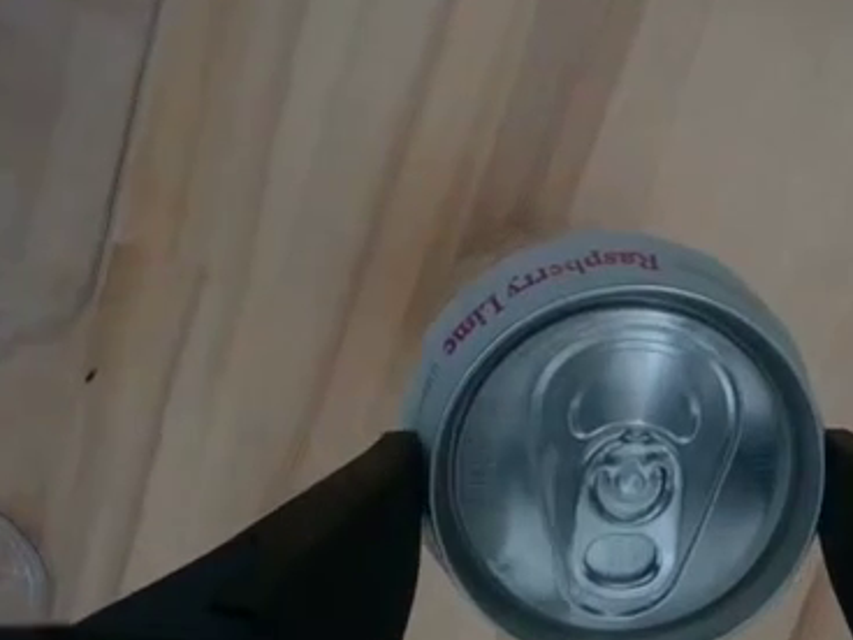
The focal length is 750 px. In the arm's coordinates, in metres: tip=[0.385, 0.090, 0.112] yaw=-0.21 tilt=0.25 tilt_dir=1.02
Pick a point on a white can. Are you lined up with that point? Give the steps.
White can: pixel (620, 467)
Going straight down, the gripper lands at: (607, 470)
Gap right in the picture ~ 0.001 m
Gap up in the picture ~ 0.002 m
Picture right, in the arm's axes = (cos(yaw), sin(yaw)) = (cos(-0.21), sin(-0.21)) = (0.978, -0.208)
Picture up, in the arm's axes = (-sin(yaw), cos(yaw)) = (0.208, 0.978)
Move = gap right * picture right + gap up * picture up = 0.001 * (0.978, -0.208) + 0.002 * (0.208, 0.978) = (0.001, 0.002) m
Target = tip + move = (0.385, 0.090) + (0.001, 0.002) = (0.386, 0.092) m
Length of the move = sqrt(0.001**2 + 0.002**2) = 0.002 m
Lined up (within 0.02 m)? 0.002 < 0.02, so yes
